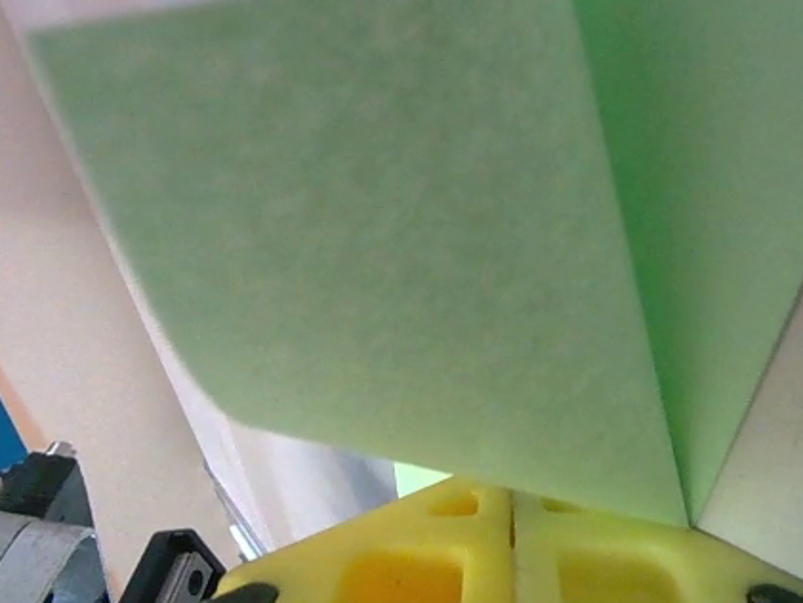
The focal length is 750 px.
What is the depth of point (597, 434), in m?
0.067
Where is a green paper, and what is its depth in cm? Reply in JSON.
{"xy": [348, 166], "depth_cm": 5.5}
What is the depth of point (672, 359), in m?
0.065
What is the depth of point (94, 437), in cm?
67.8
